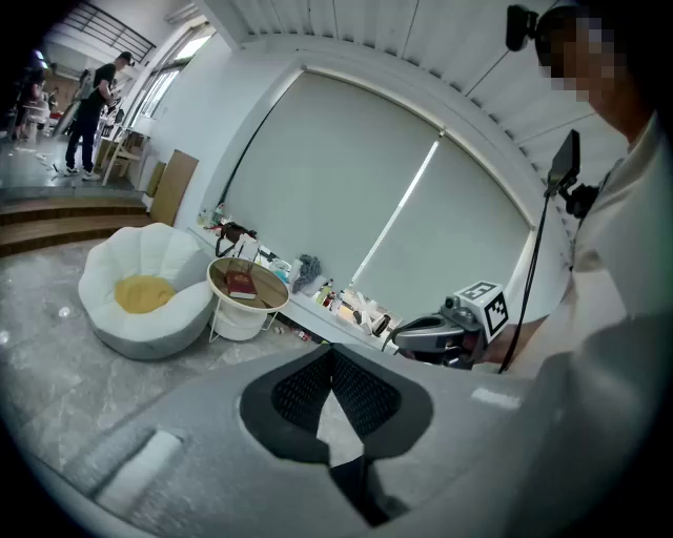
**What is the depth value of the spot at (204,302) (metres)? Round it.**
0.8

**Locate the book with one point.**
(242,284)

